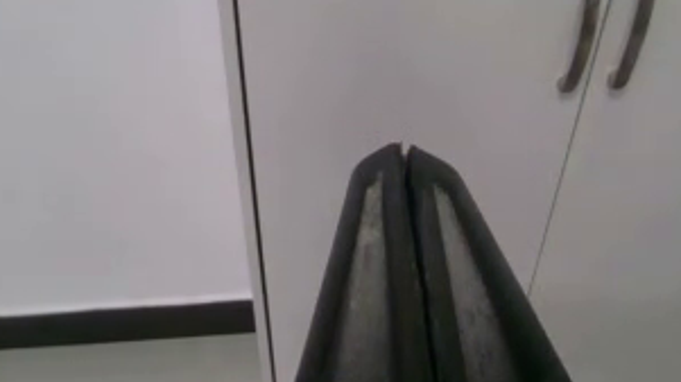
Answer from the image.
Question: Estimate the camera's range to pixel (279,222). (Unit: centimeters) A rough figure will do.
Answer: 56cm

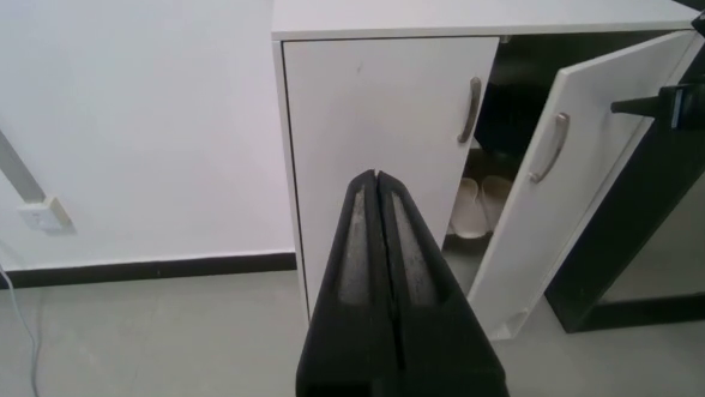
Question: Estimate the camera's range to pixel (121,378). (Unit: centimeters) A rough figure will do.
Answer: 86cm

